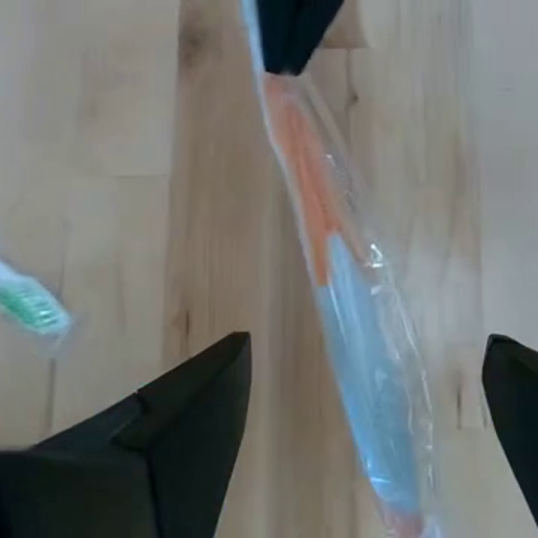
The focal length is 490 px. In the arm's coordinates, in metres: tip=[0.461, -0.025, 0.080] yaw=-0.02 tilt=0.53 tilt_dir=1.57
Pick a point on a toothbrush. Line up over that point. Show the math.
Toothbrush: at (21, 298)
Going straight down, the gripper lands at: (352, 355)
Gap right in the image: about -0.134 m
Gap up in the image: about 0.022 m
Image right, in the arm's axes = (cos(yaw), sin(yaw)) = (cos(-0.02), sin(-0.02)) = (1.000, -0.020)
Image up, in the arm's axes = (-sin(yaw), cos(yaw)) = (0.020, 1.000)
Move = gap right * image right + gap up * image up = -0.134 * (1.000, -0.020) + 0.022 * (0.020, 1.000) = (-0.134, 0.025) m
New position = tip + move = (0.461, -0.025) + (-0.134, 0.025) = (0.327, 0.000) m
Length of the move = sqrt((-0.134)^2 + 0.025^2) = 0.136 m
Lined up already (within 0.02 m)? 0.136 >= 0.02, so no
